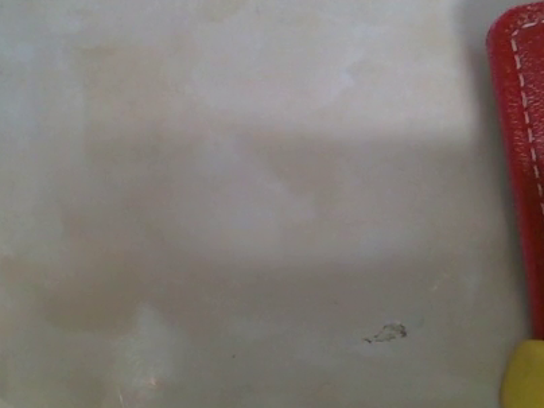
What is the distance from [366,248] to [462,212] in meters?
0.017

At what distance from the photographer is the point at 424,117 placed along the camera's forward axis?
0.299 ft

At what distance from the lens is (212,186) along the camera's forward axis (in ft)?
0.311

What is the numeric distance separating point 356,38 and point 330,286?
44mm

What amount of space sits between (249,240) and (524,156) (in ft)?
0.156

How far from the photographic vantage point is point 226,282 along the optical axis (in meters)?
0.097

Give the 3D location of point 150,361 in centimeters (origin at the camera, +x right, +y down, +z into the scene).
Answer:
(-2.3, 2.9, 10.0)

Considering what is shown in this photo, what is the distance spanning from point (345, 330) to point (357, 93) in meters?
0.042

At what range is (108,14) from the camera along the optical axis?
0.299 ft

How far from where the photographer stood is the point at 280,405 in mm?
100

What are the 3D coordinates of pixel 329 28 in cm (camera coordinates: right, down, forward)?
(1.0, -3.0, 9.0)

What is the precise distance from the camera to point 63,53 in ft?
0.303

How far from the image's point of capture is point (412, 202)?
3.68 inches

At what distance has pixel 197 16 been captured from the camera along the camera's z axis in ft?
0.297

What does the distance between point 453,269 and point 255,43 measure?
0.172 feet

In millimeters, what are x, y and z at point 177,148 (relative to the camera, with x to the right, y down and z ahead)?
(-17, -10, 94)

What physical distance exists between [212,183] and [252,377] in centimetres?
3.6

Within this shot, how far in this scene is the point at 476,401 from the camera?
0.098 metres
